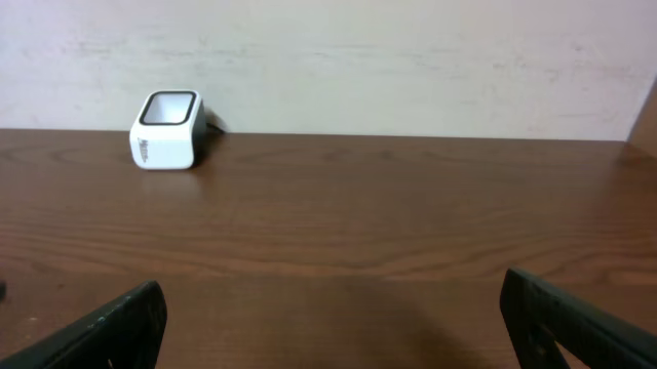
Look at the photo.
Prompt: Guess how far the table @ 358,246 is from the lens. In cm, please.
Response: 35.3 centimeters

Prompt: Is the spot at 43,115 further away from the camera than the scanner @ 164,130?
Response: yes

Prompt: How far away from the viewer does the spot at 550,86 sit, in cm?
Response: 56.1 centimeters

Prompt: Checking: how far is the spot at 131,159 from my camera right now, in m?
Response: 0.519 meters

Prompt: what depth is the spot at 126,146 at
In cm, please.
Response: 55.8 centimeters

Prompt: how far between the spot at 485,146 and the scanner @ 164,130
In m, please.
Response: 0.515 meters

